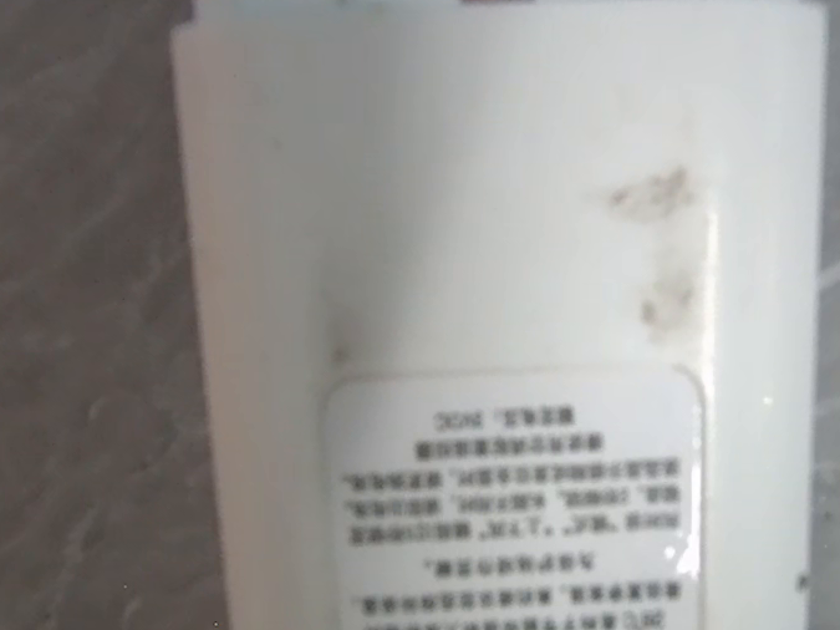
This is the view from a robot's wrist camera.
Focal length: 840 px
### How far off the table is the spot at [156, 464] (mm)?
0

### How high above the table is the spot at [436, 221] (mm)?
23

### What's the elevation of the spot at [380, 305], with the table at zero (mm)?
24

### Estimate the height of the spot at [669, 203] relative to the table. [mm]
18

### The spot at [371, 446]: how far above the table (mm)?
25

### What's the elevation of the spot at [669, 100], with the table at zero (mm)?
18

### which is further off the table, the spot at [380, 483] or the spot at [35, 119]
spot at [380, 483]

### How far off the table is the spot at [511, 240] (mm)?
21

